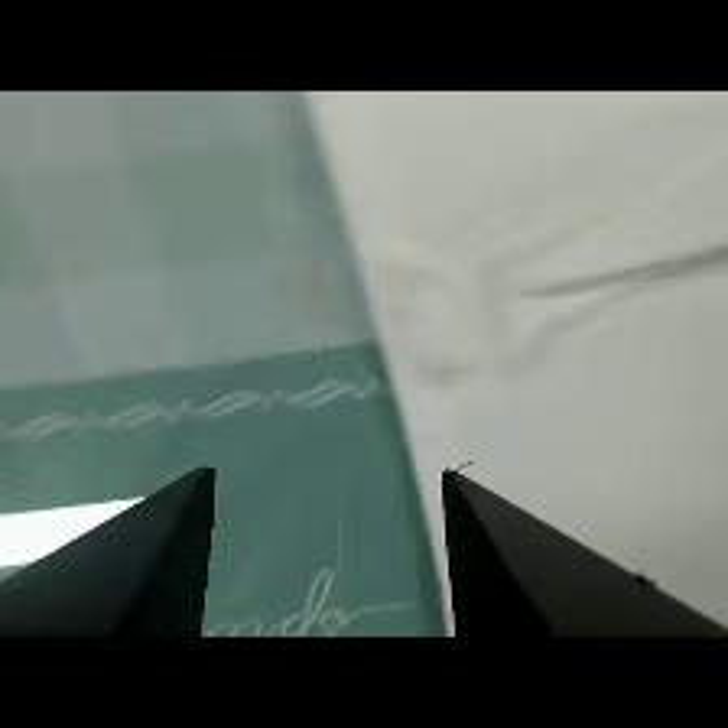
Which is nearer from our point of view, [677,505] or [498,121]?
[498,121]

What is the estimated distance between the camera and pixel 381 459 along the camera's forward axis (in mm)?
296

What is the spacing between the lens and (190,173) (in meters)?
0.240

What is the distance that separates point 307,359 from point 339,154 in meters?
0.072

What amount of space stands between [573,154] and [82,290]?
16.4 centimetres

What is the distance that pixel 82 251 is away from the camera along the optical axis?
9.83 inches

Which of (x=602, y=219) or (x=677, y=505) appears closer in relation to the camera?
(x=602, y=219)

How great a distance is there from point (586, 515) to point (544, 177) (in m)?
0.140

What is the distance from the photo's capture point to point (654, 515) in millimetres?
316

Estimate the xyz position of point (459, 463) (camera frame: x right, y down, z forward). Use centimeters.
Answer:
(4.6, 3.3, 29.8)

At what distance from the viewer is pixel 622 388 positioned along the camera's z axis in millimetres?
287

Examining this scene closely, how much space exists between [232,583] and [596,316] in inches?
7.04

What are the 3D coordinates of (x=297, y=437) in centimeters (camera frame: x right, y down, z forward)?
(-1.5, 2.2, 29.0)

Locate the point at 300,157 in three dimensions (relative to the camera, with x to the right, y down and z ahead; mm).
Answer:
(-12, -67, 240)

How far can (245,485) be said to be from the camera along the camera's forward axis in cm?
29.9

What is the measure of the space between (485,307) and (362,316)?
43 millimetres

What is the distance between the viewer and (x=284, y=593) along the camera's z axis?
32.7 cm

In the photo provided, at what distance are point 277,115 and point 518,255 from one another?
0.298ft

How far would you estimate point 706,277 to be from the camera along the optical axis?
0.270 meters

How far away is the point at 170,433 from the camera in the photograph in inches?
11.27
